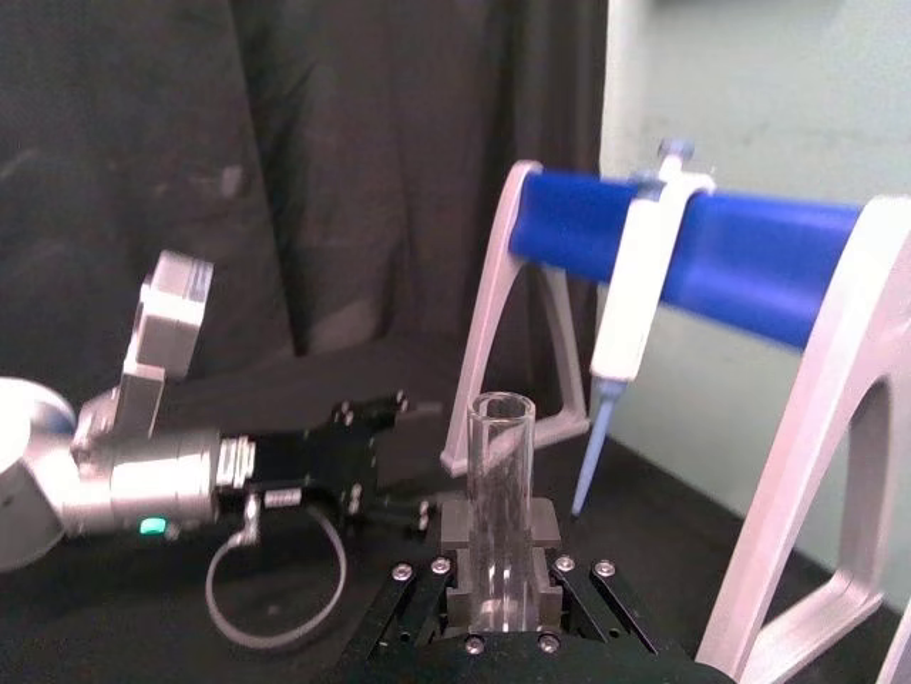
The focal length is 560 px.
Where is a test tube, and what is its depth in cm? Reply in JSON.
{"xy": [510, 604], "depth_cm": 14.4}
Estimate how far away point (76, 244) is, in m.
0.608
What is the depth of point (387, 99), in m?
0.718
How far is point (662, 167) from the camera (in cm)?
31.2
